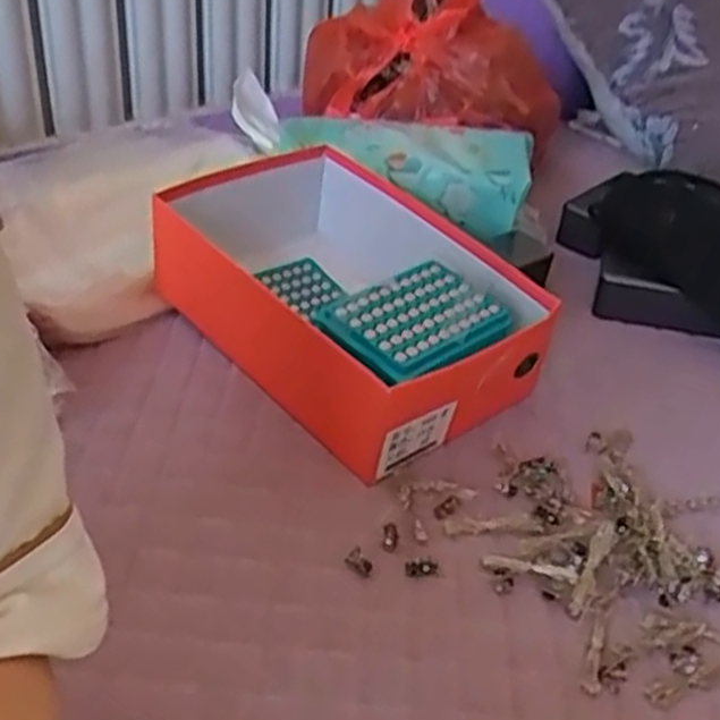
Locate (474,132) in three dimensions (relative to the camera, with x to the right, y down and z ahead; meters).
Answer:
(0.121, -0.240, 0.961)

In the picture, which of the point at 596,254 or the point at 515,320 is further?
the point at 596,254

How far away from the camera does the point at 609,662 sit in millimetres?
547

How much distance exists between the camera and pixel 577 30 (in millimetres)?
1135

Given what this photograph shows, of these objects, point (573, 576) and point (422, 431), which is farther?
point (422, 431)

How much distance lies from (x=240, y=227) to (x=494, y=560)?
0.51 metres

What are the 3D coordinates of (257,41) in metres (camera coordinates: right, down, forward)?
(-0.143, -0.445, 1.275)

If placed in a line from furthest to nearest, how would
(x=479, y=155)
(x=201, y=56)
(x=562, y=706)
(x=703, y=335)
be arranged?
1. (x=201, y=56)
2. (x=479, y=155)
3. (x=703, y=335)
4. (x=562, y=706)

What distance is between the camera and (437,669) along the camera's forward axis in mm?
536

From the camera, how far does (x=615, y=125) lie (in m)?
1.19

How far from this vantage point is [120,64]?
1.16m

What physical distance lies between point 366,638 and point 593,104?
874 mm

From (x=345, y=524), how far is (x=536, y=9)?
84.6cm

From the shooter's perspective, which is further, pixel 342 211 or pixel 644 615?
pixel 342 211

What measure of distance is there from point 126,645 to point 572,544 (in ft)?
0.96

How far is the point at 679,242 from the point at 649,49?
38.1 centimetres

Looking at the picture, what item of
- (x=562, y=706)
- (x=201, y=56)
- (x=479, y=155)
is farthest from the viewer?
(x=201, y=56)

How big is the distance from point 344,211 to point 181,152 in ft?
0.56

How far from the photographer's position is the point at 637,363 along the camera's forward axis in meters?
0.82

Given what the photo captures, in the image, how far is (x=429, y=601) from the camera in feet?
1.89

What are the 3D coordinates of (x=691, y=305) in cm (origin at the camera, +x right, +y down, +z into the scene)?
(30.2, -5.0, 83.0)

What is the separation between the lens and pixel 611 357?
0.83 metres

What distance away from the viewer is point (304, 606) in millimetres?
576
